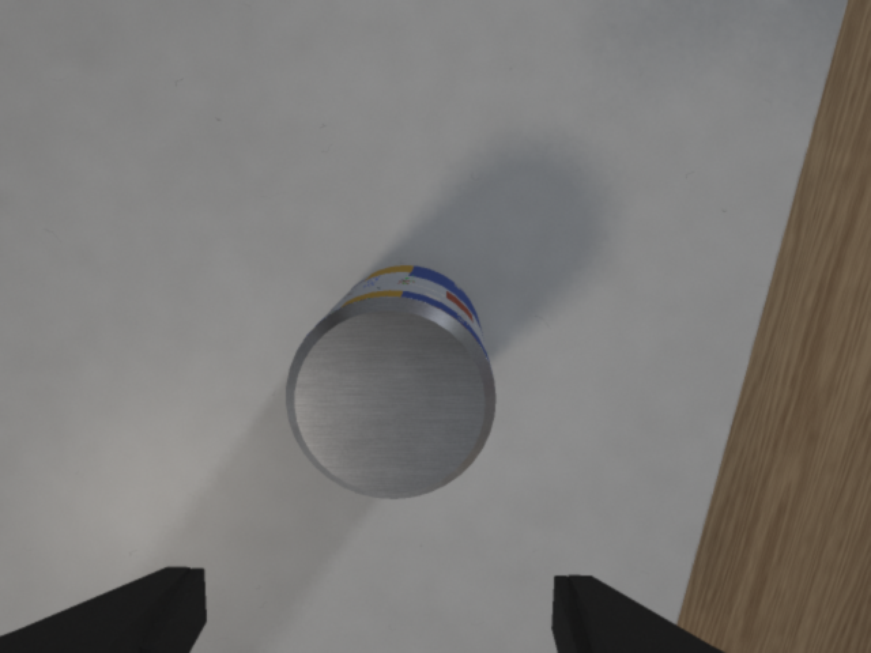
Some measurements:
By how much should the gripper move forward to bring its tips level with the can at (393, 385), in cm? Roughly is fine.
around 11 centimeters
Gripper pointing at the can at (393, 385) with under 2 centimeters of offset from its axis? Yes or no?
yes
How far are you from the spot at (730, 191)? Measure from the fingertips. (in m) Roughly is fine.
around 0.28 meters
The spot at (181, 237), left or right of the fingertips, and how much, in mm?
116 millimeters to the left
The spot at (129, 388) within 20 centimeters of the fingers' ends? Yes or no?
no
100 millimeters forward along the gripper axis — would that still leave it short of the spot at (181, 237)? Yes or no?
yes
